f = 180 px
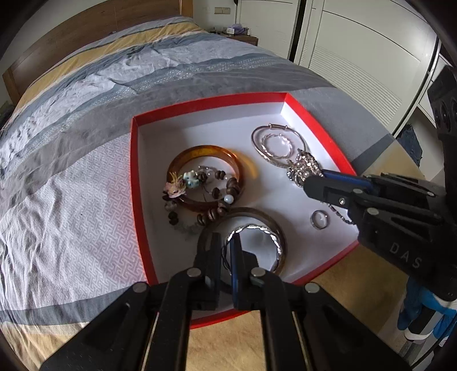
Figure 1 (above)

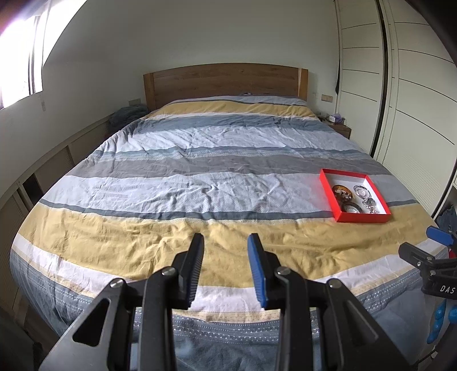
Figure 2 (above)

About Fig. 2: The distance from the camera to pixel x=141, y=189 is 20.3 inches.
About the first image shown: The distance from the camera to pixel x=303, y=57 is 35.9 inches.
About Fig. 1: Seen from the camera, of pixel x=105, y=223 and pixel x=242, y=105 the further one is pixel x=242, y=105.
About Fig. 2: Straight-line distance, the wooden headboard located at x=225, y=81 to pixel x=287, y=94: 27.9 inches.
